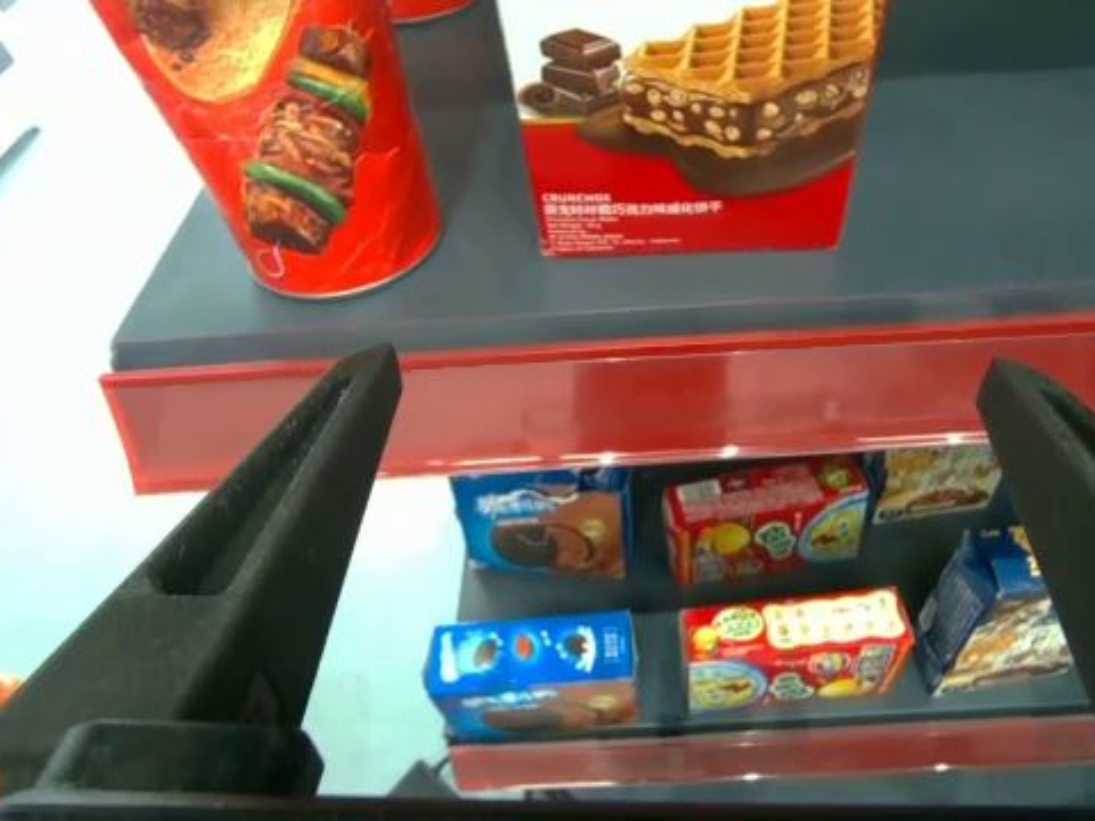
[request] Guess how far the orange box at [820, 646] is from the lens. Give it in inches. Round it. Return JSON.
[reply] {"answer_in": 19}
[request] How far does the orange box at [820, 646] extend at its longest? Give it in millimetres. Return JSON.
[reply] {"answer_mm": 144}
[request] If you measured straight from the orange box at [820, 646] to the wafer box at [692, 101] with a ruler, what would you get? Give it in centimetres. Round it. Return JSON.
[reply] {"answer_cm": 38}
